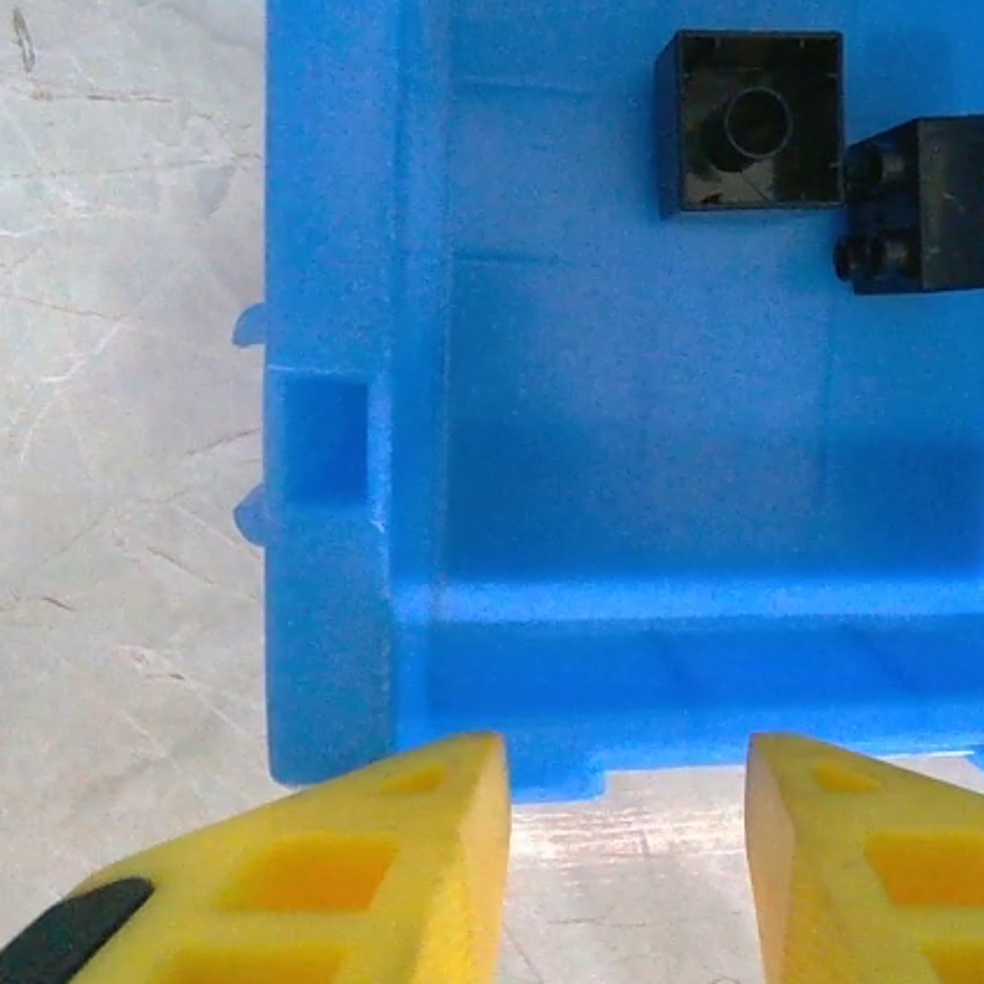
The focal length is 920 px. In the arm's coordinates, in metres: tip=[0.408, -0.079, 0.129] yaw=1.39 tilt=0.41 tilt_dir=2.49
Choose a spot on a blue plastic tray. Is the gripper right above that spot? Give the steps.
Blue plastic tray: pixel (619, 494)
Spot straight below the gripper: (529, 562)
Offset right in the picture ~ 0.020 m
Offset up in the picture ~ 0.014 m
Picture right, in the arm's axes = (cos(yaw), sin(yaw)) = (cos(1.39), sin(1.39)) = (0.180, 0.984)
Picture up, in the arm's axes = (-sin(yaw), cos(yaw)) = (-0.984, 0.180)
Move = offset right * picture right + offset up * picture up = 0.020 * (0.180, 0.984) + 0.014 * (-0.984, 0.180) = (-0.010, 0.022) m
Target = tip + move = (0.408, -0.079) + (-0.010, 0.022) = (0.398, -0.057) m
Length of the move = sqrt((-0.010)**2 + 0.022**2) = 0.024 m
Lined up (within 0.02 m)? 0.024 >= 0.02, so no
